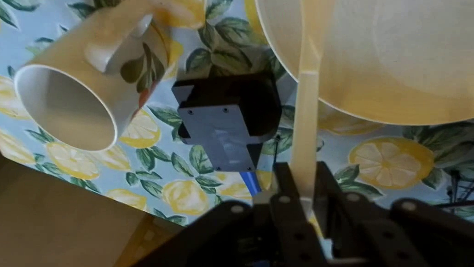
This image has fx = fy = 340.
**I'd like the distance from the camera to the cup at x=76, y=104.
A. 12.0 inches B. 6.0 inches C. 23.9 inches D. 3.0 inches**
A.

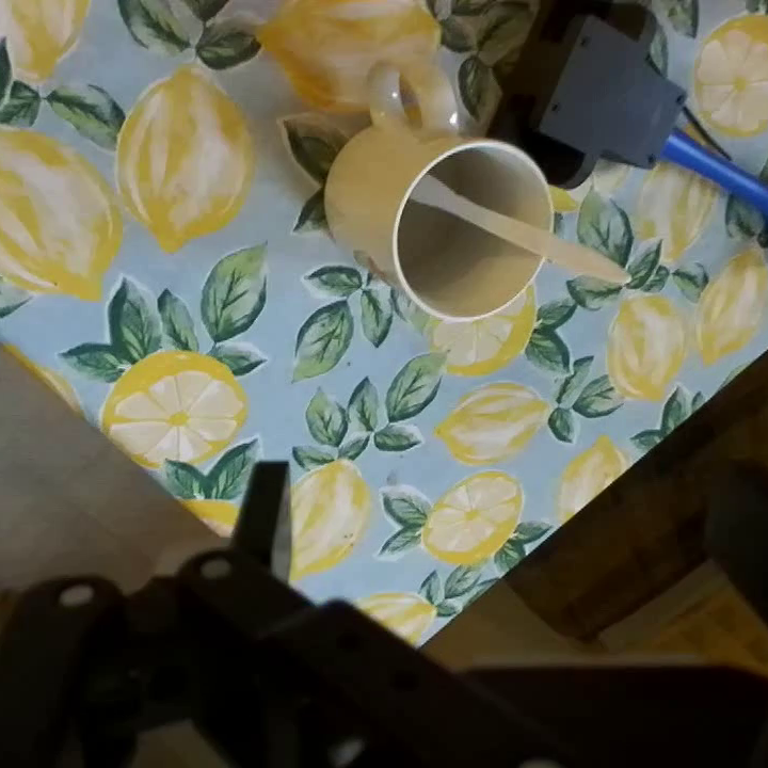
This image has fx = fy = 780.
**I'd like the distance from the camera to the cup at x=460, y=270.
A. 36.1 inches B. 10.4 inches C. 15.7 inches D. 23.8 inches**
C.

